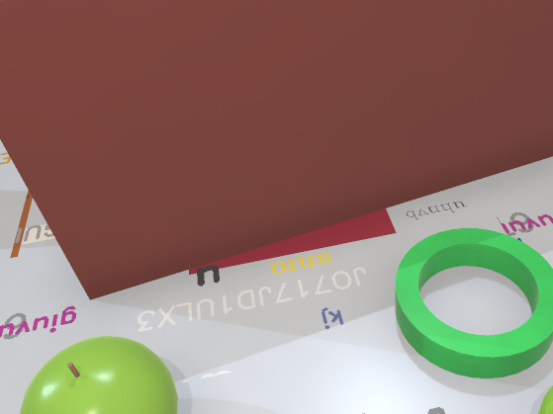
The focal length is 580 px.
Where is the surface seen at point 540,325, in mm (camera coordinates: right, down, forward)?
(160, 72, 341)

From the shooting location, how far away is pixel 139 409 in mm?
298

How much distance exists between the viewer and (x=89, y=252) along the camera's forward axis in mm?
408

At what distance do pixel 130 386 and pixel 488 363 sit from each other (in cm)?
20.2

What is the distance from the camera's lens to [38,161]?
1.159 ft

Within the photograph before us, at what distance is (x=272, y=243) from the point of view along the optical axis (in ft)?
1.49

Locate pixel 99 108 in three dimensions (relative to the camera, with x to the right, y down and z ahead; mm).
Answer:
(-102, -57, 342)

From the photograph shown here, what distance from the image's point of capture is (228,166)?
1.295 feet

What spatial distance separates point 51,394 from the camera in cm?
29.7

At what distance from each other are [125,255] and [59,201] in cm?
6.5

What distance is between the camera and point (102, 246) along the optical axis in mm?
408

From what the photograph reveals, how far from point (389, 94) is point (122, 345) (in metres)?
0.23

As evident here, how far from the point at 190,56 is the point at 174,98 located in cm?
2.8

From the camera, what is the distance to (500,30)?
386 millimetres

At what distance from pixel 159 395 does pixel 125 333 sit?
0.361ft

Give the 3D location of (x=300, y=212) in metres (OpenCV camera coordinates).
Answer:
(0.018, 0.004, 0.442)

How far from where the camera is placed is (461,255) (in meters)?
0.41
